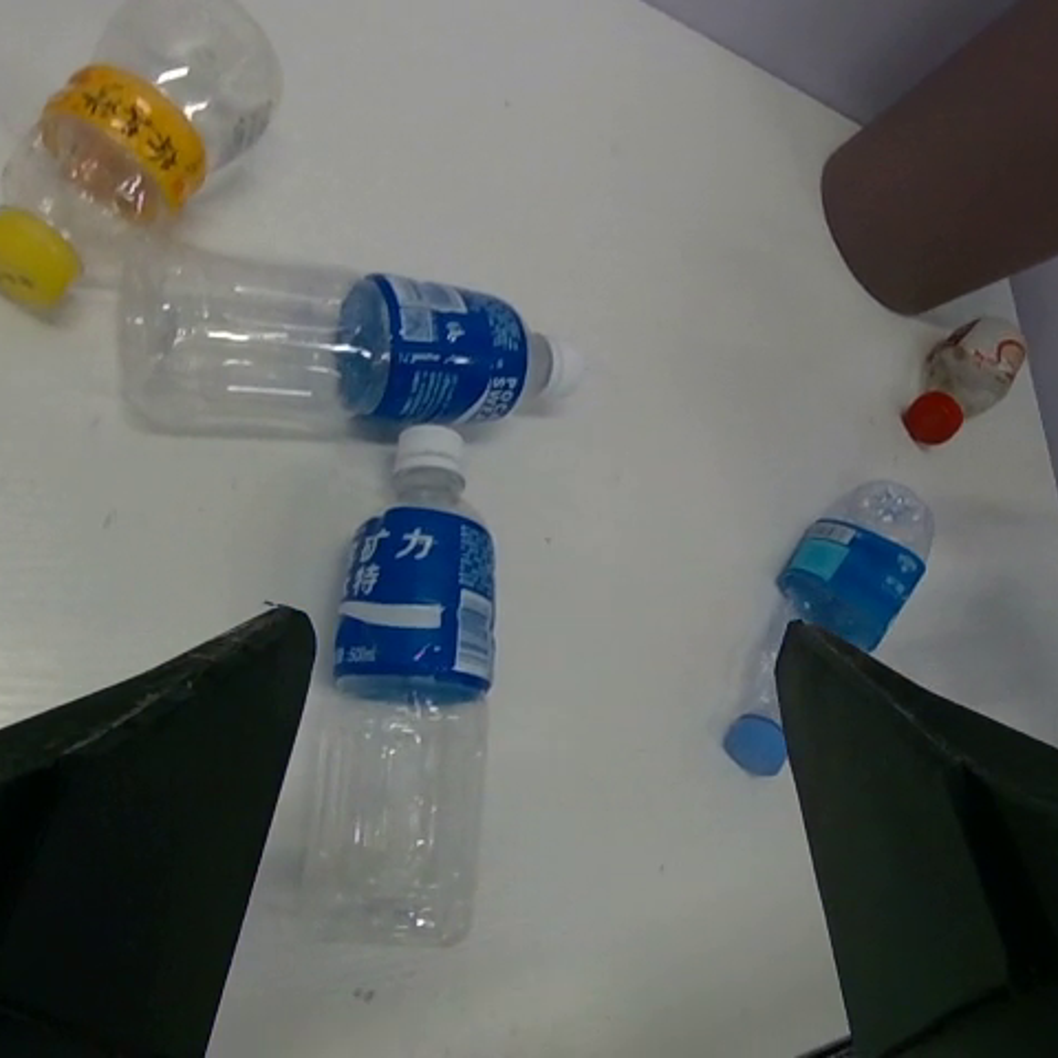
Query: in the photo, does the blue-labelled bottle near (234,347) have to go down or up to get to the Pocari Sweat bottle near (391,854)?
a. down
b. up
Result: a.
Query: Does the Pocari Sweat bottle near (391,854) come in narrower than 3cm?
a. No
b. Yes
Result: a.
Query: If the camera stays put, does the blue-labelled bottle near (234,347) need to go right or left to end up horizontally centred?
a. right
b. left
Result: a.
